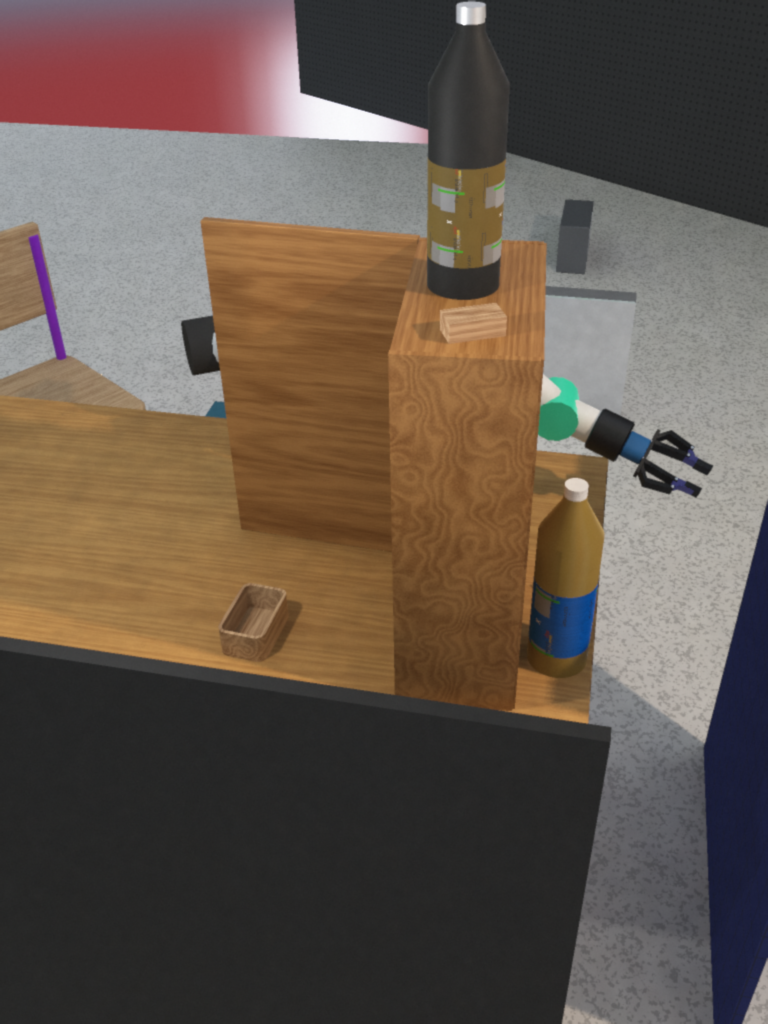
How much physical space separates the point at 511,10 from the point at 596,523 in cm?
462.5

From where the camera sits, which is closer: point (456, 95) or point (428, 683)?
point (456, 95)

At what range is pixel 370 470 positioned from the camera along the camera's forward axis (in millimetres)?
1619

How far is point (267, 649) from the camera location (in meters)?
1.518

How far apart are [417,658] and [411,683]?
0.166ft

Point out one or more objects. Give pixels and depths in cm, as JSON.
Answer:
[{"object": "block", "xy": [473, 323], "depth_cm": 112.6}]

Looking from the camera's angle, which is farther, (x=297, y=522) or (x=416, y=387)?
(x=297, y=522)

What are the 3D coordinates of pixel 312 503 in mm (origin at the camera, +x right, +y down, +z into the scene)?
(-117, -14, 1690)

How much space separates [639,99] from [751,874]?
13.648 ft

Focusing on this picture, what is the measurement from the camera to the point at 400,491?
1.227m

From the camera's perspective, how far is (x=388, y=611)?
1.599m

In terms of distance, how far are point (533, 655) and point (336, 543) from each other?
0.413 metres

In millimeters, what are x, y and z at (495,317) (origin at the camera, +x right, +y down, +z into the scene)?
(122, -213, 1130)

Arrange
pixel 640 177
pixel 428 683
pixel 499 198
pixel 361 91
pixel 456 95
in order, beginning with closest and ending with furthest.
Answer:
pixel 456 95 → pixel 499 198 → pixel 428 683 → pixel 640 177 → pixel 361 91

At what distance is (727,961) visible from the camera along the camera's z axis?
178.8 centimetres

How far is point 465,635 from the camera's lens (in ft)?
4.450

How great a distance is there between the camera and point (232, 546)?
5.687ft

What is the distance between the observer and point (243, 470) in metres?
1.686
